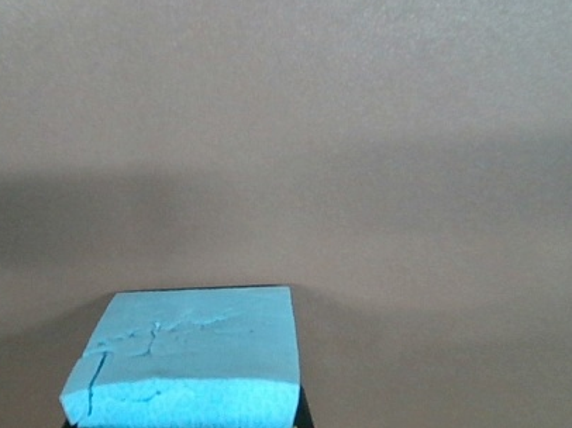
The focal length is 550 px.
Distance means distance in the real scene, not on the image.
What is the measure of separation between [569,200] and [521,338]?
0.051m

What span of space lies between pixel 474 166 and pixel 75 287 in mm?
140

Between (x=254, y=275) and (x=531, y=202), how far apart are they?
0.096m

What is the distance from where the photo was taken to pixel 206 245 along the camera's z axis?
183mm

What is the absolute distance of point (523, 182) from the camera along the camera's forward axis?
188 millimetres

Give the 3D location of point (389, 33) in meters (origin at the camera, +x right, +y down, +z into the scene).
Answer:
(0.032, -0.056, 0.173)

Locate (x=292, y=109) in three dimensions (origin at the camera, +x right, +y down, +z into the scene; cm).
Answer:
(0.2, -3.4, 17.6)

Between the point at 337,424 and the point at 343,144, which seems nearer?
the point at 343,144

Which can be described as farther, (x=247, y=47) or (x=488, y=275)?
(x=488, y=275)

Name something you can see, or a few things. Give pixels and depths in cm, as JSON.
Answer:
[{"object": "light blue block", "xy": [189, 376], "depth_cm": 12.5}]

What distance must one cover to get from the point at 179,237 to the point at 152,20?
0.231 feet

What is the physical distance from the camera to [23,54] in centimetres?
16.5

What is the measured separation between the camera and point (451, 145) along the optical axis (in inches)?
7.20

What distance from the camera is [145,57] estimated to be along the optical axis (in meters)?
0.168

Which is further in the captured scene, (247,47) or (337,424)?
(337,424)

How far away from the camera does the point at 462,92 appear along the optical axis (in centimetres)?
17.9

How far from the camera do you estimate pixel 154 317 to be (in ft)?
0.527

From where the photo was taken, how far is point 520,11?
175 millimetres
